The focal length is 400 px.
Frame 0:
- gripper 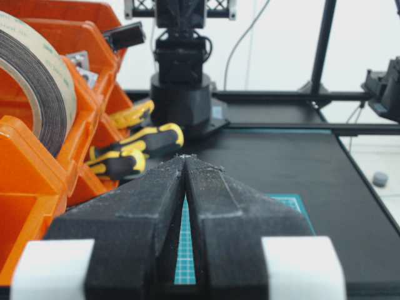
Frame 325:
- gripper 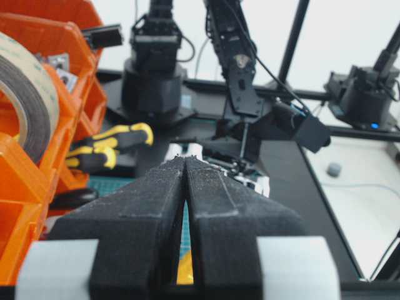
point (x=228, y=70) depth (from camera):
55.0 cm
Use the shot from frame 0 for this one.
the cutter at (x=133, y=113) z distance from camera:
46.4 cm
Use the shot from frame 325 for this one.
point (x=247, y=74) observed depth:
54.9 cm
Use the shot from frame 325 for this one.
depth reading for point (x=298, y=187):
66.9 cm
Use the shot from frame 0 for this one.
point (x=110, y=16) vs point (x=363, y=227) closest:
point (x=110, y=16)
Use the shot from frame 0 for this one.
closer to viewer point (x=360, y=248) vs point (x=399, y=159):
point (x=360, y=248)
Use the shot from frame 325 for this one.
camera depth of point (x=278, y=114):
50.1 cm
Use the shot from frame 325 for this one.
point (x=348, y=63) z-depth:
188.7 cm
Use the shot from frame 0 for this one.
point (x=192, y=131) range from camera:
71.9 cm
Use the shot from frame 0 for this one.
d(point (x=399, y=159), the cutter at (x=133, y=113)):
183.1 cm
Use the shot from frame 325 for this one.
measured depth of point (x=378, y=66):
75.7 cm
